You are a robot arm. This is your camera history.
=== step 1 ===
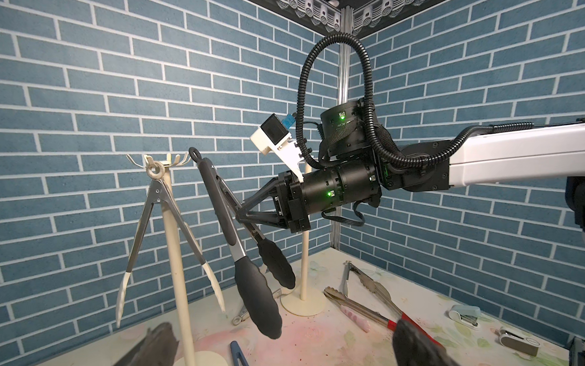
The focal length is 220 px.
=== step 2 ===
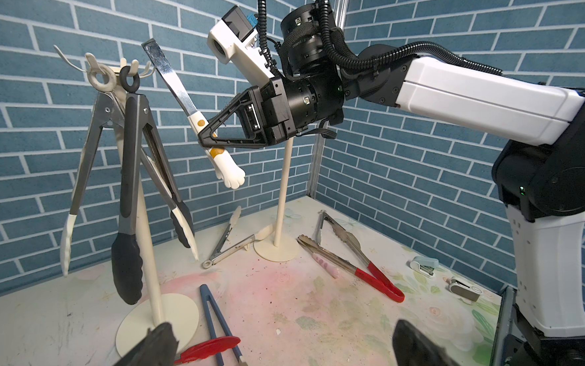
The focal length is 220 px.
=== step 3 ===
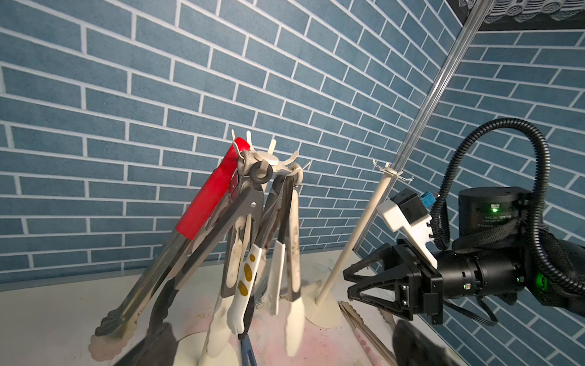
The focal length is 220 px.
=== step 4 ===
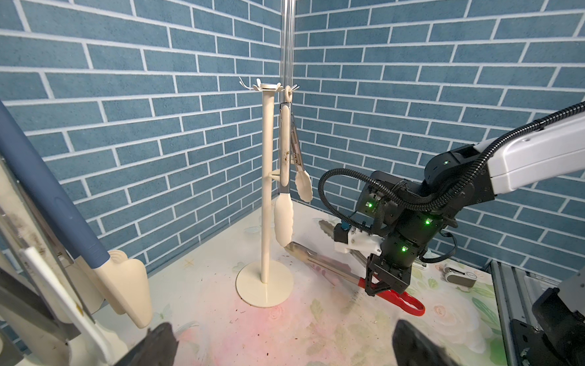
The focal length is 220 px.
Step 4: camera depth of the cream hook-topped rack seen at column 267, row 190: 407 mm.
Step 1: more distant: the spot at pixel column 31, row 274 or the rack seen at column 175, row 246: The spot at pixel column 31, row 274.
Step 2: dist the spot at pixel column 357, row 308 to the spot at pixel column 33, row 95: 766 mm.
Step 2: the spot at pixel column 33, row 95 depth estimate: 402 mm.
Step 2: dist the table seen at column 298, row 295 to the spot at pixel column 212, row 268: 225 mm.
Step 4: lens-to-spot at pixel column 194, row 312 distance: 446 mm.
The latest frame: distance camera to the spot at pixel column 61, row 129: 361 mm.
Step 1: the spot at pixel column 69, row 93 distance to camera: 464 mm.
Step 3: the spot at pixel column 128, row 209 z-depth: 491 mm.
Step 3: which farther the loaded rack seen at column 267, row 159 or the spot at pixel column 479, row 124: The spot at pixel column 479, row 124.
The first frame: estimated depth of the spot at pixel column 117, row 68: 510 mm.
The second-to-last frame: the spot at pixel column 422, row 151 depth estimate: 869 mm.
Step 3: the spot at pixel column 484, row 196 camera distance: 263 mm.
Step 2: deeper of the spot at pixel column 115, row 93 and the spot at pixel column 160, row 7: The spot at pixel column 160, row 7.
